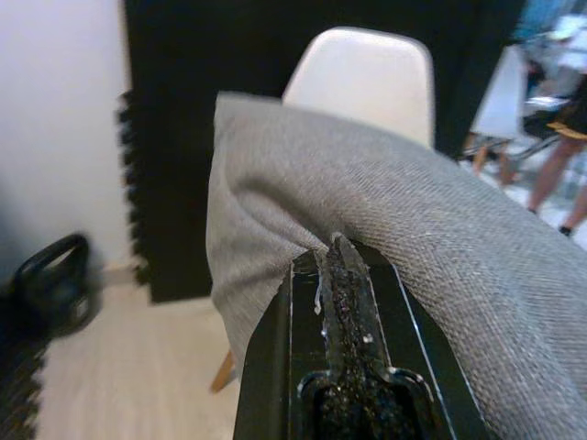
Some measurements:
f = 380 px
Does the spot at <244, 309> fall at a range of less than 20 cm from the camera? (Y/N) Y
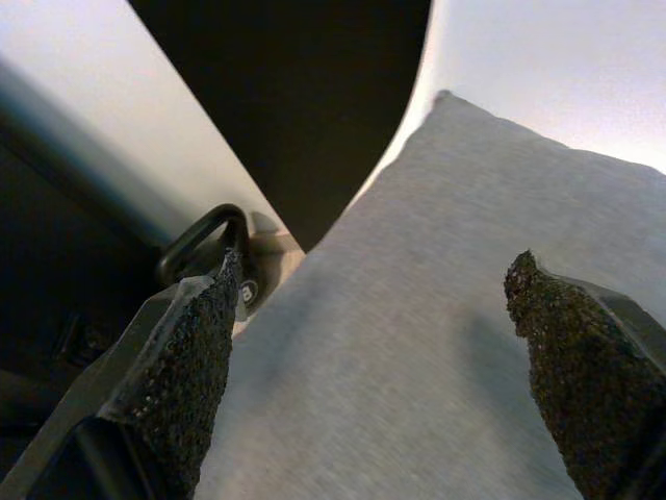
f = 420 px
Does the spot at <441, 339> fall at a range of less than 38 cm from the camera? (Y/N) Y
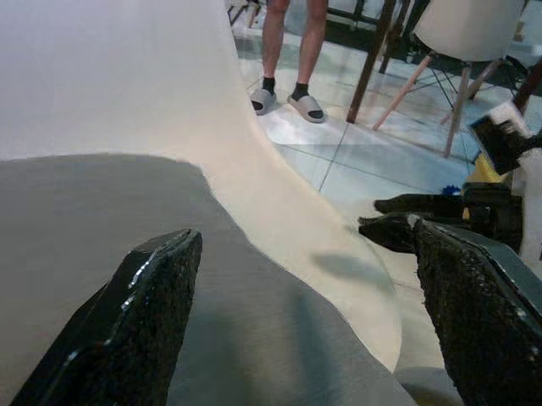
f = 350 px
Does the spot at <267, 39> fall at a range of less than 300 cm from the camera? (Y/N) Y
